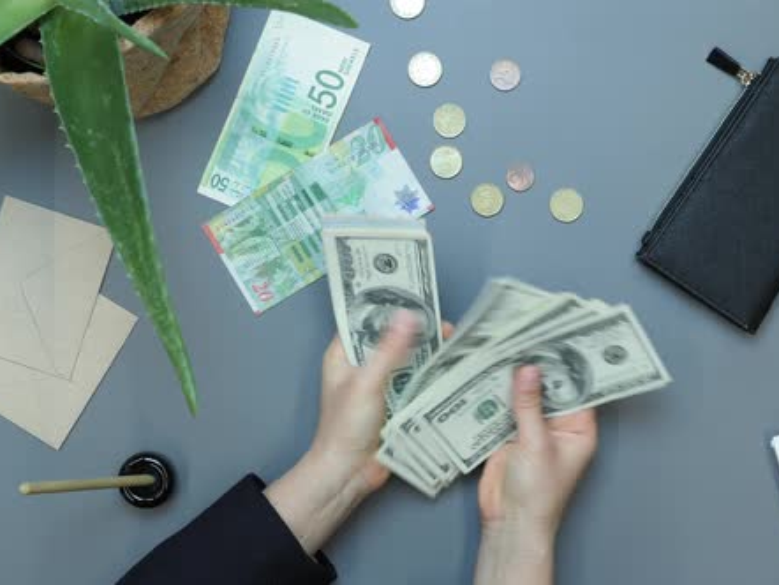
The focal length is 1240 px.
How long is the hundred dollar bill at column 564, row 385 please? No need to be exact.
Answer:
Around 157 mm
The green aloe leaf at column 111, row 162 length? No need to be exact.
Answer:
Around 207 mm
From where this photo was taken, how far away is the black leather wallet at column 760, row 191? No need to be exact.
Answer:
Around 758 mm
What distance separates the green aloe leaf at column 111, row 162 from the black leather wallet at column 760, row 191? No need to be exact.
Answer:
Around 386 mm
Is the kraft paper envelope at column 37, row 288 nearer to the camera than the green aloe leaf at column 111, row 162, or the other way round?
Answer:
The green aloe leaf
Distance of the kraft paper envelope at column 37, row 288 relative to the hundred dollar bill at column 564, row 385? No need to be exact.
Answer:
Around 325 mm
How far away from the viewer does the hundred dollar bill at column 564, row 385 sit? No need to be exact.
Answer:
Around 750 mm
